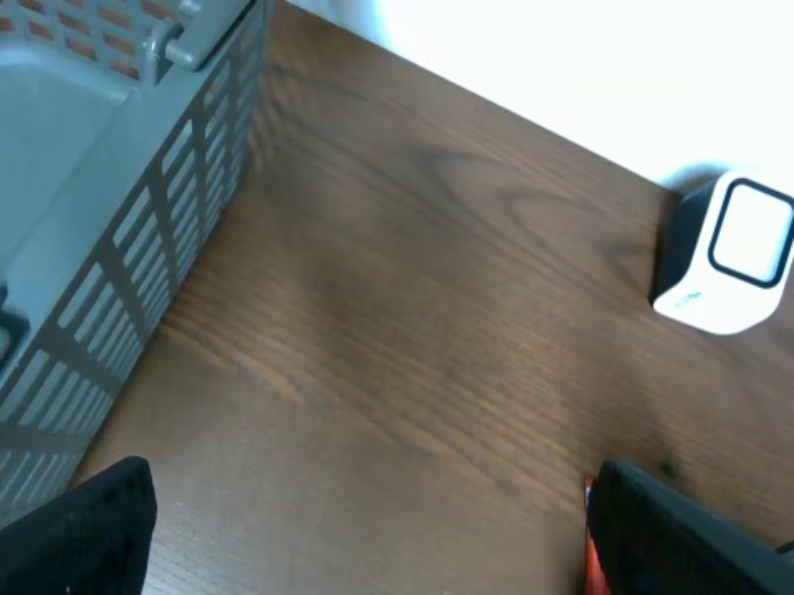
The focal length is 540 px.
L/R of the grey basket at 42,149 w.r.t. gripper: left
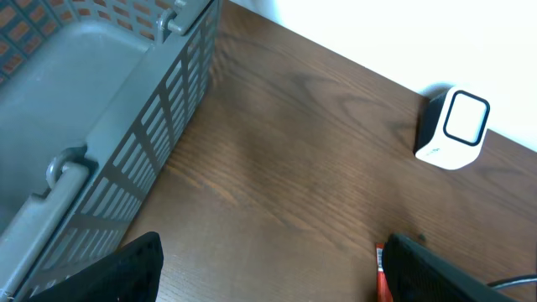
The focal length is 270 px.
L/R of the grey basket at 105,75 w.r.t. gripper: left
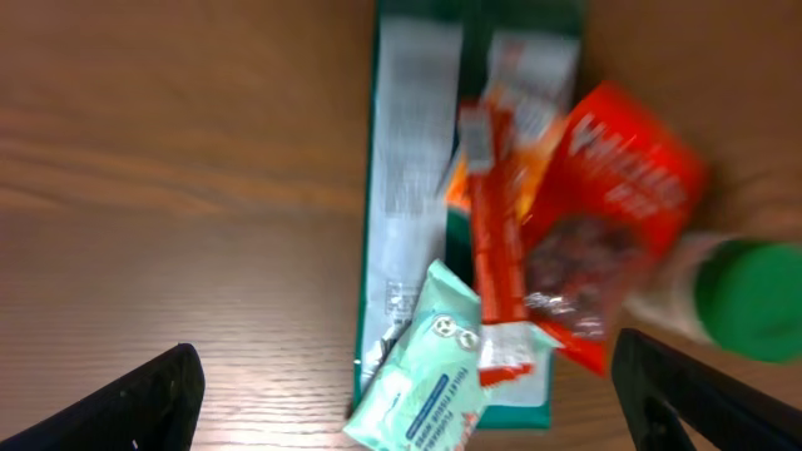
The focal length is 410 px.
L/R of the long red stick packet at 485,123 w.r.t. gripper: right
